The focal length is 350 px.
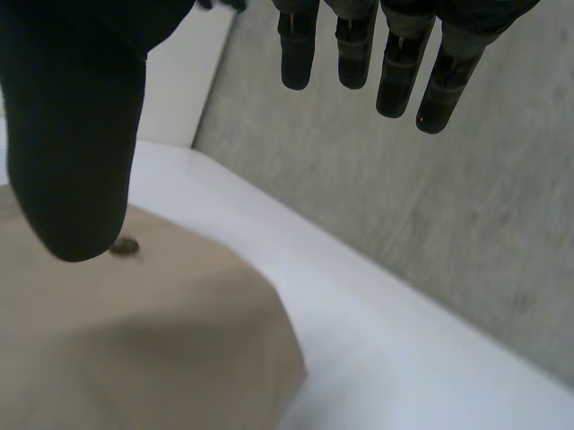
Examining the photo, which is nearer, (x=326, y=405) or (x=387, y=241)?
(x=326, y=405)

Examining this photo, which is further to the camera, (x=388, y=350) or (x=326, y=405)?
(x=388, y=350)

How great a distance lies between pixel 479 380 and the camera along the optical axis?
428 millimetres

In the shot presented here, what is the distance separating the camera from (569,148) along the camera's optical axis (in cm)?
47.7

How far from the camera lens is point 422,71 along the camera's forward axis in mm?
589

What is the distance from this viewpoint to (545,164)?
0.492 metres

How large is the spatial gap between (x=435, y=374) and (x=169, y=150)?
2.269ft

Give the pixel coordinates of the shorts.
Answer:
(135, 340)

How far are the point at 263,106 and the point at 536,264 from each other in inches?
23.43

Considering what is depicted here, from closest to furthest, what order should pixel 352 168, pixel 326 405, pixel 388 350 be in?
pixel 326 405 < pixel 388 350 < pixel 352 168

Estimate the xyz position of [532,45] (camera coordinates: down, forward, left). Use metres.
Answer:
(-0.239, 0.500, -0.355)

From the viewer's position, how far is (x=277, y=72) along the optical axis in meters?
0.772

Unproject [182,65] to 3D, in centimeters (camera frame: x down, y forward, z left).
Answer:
(-33.3, 80.0, 23.0)

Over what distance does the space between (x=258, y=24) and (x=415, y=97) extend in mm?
421

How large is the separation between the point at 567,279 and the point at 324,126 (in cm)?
46.3

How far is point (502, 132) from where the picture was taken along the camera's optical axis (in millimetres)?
523

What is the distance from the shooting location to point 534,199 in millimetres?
500

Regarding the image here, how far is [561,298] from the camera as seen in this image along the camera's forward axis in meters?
0.483
